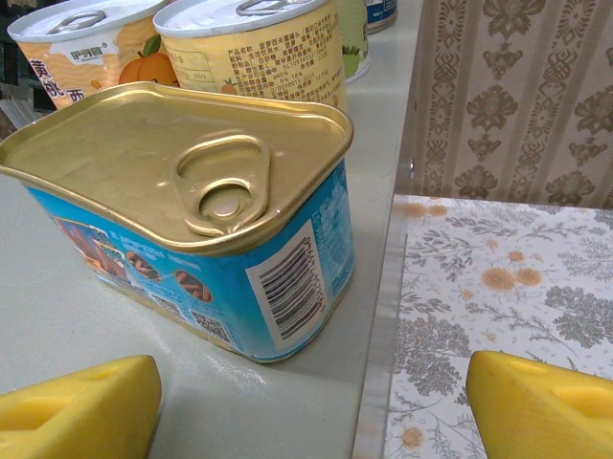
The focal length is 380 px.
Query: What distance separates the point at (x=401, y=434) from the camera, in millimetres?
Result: 398 millimetres
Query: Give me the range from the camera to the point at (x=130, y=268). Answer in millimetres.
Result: 98 millimetres
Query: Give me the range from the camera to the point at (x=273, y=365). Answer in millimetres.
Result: 101 millimetres
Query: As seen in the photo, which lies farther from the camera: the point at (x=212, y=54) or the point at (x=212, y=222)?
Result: the point at (x=212, y=54)
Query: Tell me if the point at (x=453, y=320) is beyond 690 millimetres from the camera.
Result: no
